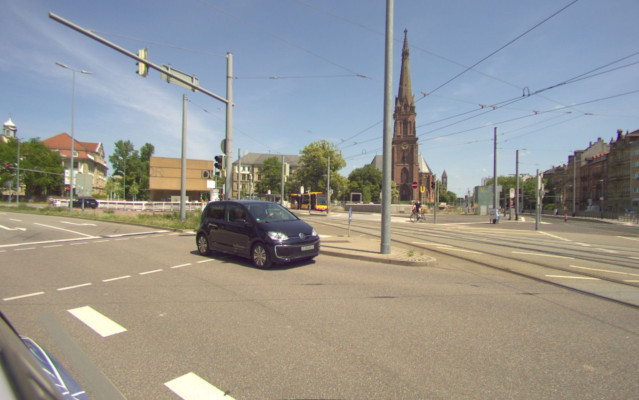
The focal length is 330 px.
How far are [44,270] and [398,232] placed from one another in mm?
13499

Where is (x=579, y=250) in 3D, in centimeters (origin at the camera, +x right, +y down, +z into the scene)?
(836, 157, 1047)

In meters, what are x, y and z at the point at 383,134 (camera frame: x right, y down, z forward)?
(1.73, -1.57, 8.36)

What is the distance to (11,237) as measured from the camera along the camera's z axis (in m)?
12.7

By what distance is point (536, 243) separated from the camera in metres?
12.3

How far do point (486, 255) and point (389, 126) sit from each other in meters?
4.26

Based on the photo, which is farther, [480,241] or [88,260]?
[480,241]

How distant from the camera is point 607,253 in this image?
388 inches

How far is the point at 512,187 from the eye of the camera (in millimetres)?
40422

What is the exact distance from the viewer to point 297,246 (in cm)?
776

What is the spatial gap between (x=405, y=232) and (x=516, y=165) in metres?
26.0

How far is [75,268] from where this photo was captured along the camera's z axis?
7.21 meters

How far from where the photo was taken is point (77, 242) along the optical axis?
37.4 feet

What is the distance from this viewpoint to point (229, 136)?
13435mm

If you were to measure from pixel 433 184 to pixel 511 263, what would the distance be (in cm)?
1720

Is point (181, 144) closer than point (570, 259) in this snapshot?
No

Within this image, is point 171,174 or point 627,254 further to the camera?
point 171,174

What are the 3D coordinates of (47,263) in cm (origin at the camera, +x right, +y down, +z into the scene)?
(-625, 146, 775)

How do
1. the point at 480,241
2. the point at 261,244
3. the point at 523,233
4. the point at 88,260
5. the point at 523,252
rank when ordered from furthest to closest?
the point at 523,233, the point at 480,241, the point at 523,252, the point at 88,260, the point at 261,244

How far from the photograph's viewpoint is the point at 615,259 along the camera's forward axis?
866cm

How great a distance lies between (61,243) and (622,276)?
15157 millimetres

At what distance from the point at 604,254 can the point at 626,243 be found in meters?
5.19

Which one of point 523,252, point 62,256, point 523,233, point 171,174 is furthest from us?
point 171,174
